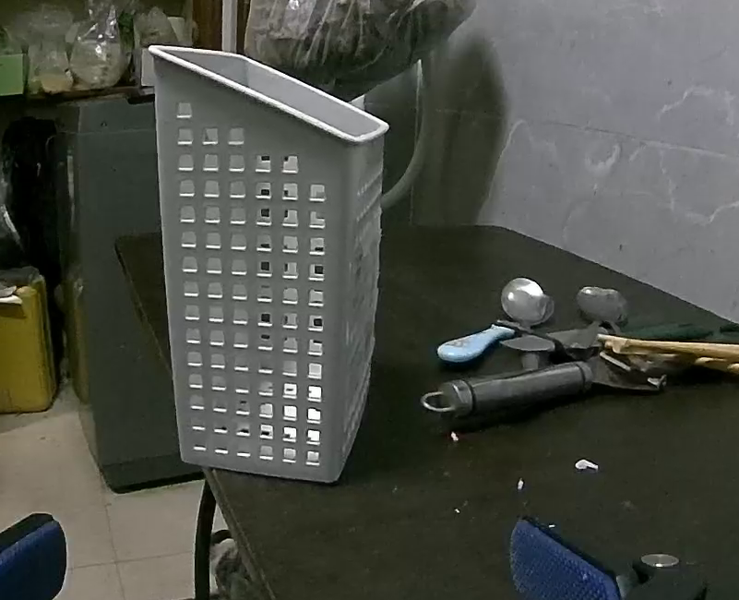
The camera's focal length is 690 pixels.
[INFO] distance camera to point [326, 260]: 246 mm
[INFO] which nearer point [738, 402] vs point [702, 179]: Point [738, 402]
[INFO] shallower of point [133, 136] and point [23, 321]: Point [133, 136]
